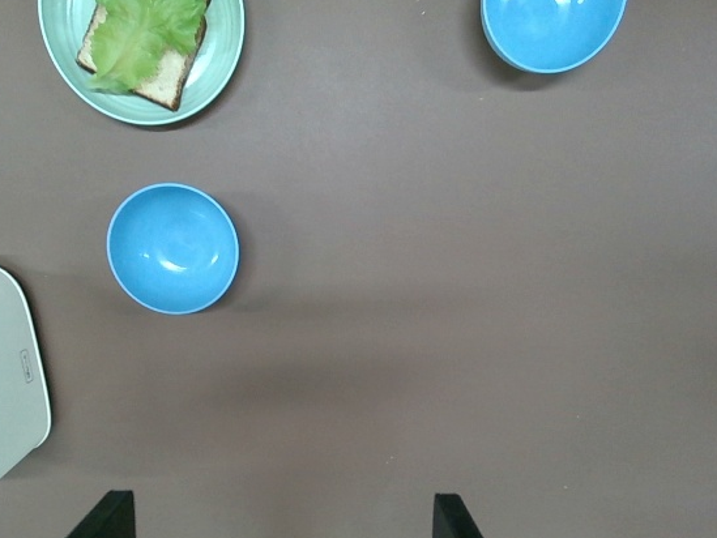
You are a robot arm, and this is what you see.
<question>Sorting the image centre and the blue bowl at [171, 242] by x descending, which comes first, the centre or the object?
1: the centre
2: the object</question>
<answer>1</answer>
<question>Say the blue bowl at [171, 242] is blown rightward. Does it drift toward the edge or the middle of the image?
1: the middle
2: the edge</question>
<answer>1</answer>
